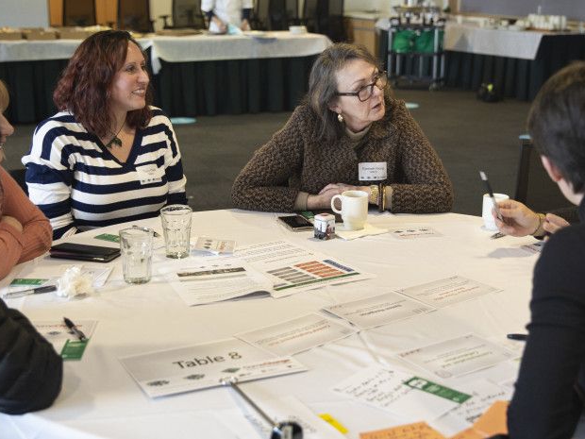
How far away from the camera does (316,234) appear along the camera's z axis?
7.59 ft

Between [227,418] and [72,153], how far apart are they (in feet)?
5.09

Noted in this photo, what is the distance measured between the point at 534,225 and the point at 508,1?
382 inches

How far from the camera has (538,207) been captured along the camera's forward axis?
3.30 m

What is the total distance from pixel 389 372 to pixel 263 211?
121cm

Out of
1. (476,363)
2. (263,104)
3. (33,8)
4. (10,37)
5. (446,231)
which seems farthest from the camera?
(33,8)

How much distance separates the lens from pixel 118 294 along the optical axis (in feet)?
6.13

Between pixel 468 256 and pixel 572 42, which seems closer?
pixel 468 256

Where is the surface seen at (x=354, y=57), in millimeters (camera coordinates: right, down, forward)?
(209, -548, 2784)

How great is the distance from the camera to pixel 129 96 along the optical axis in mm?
2728

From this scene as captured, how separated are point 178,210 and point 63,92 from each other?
80 centimetres

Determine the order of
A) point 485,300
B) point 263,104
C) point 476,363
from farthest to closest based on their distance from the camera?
point 263,104 → point 485,300 → point 476,363

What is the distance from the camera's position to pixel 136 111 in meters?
2.80

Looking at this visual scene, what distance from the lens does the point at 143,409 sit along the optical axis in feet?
4.42

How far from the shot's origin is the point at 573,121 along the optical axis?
4.01 feet

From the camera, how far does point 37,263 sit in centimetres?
208

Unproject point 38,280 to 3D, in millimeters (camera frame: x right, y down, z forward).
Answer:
(-583, 141, 1939)

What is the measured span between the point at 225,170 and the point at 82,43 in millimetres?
3462

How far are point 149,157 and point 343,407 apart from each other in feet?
5.30

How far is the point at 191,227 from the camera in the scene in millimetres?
2292

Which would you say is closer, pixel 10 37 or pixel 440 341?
pixel 440 341

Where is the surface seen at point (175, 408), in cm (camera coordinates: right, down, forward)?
(-19, 30, 135)

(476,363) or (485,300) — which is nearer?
(476,363)
